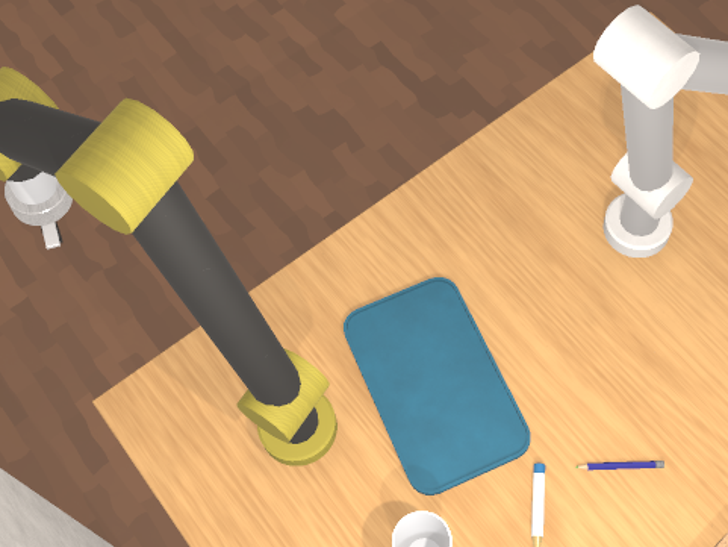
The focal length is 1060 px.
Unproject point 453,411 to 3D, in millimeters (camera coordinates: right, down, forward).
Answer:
(131, 202, 1547)

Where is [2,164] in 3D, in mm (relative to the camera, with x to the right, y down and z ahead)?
(-389, -118, 1155)

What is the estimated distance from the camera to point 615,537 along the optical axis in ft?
4.762

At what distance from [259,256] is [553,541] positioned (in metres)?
1.238

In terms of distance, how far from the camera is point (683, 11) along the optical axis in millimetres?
2719

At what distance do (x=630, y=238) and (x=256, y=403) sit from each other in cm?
63.6

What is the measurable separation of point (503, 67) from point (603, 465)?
4.740 ft

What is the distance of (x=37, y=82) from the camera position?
109.73 inches

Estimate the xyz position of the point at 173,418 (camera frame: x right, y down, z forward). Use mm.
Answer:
(-282, 215, 1583)

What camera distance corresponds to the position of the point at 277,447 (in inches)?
59.59

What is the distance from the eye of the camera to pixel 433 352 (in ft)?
5.217

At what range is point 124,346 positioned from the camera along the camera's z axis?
2.437 meters

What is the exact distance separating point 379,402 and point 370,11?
152.4cm

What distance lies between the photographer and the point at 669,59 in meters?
1.113

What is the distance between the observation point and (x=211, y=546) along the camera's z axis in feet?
4.910

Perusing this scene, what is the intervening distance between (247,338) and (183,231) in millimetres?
219

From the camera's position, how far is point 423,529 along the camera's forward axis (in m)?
1.441
